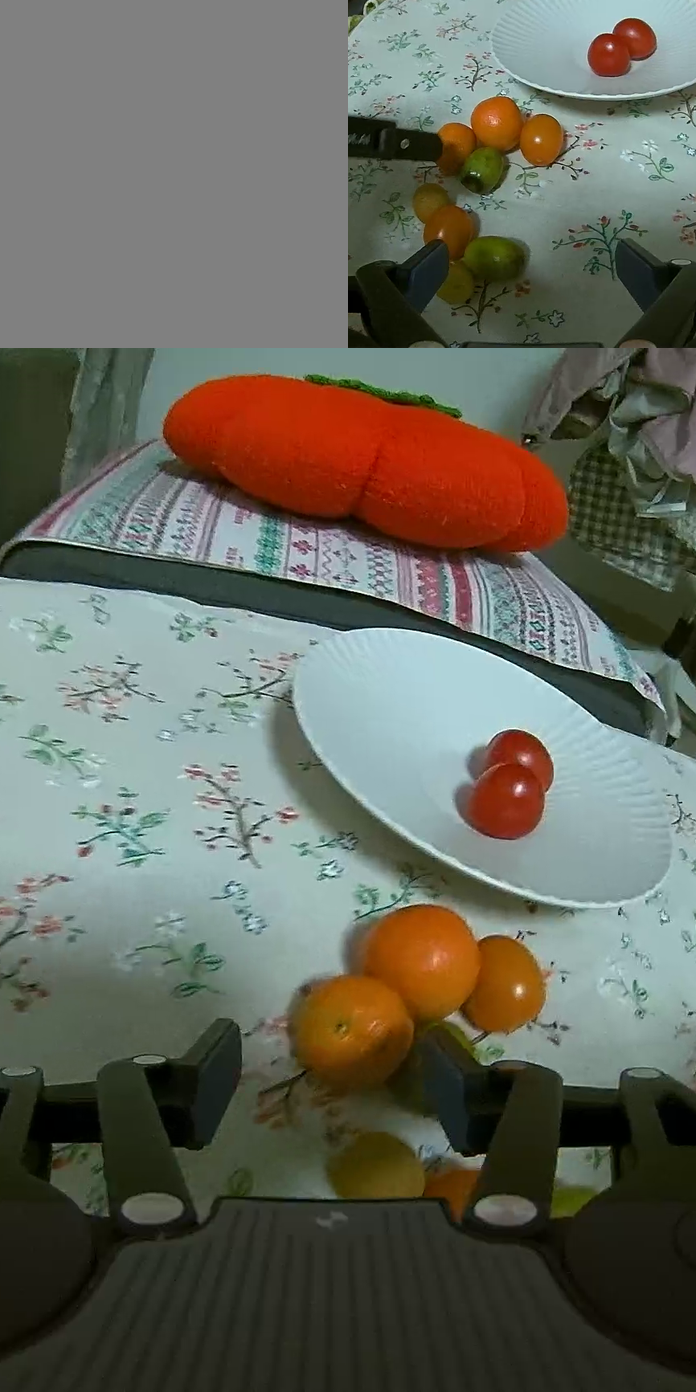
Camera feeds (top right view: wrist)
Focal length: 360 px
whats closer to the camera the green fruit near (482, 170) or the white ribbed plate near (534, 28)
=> The green fruit
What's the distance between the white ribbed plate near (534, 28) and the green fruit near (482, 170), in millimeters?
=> 173 millimeters
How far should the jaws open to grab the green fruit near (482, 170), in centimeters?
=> 2.9 centimeters
